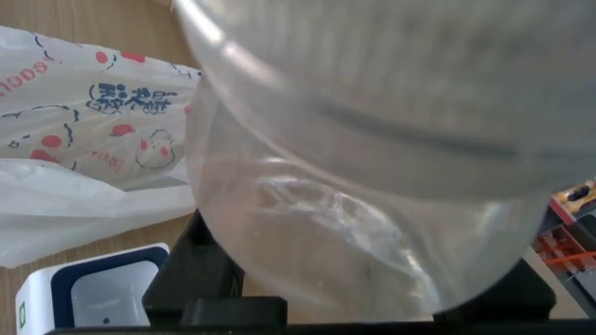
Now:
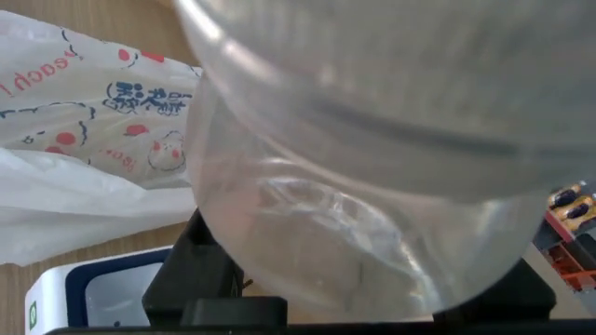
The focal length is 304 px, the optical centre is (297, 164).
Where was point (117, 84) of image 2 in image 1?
[100, 85]
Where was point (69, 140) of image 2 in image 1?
[55, 143]
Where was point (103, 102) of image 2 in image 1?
[87, 104]
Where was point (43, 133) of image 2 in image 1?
[28, 137]
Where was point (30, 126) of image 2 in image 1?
[14, 130]
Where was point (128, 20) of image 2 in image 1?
[115, 17]
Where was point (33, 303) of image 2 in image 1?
[22, 304]
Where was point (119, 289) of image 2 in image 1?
[106, 288]
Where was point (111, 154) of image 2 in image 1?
[97, 155]
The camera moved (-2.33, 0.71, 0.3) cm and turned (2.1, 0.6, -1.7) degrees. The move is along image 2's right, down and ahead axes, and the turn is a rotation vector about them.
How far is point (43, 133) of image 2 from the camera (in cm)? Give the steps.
In image 1: (28, 137)
Lens distortion: small
Corrected for the turn = (28, 137) rotated by (-2.1, -0.6, 1.7) degrees = (24, 140)
Parallax in x = 24 - 43 = -19 px
Pixels from centre = 24 - 297 = -273 px
Depth = (focal length * move right - pixels from centre * move ahead) / parallax = (304 * (-2.33) - (-273) * 0.3) / (-19) = (-708.32 - (-81.9)) / (-19) = -626.42 / (-19) = 33.0 cm
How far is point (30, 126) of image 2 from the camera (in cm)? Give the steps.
In image 1: (14, 130)
Lens distortion: small
Corrected for the turn = (14, 130) rotated by (-2.1, -0.6, 1.7) degrees = (10, 132)
Parallax in x = 10 - 30 = -20 px
Pixels from centre = 10 - 297 = -287 px
Depth = (focal length * move right - pixels from centre * move ahead) / parallax = (304 * (-2.33) - (-287) * 0.3) / (-20) = (-708.32 - (-86.1)) / (-20) = -622.22 / (-20) = 31.1 cm
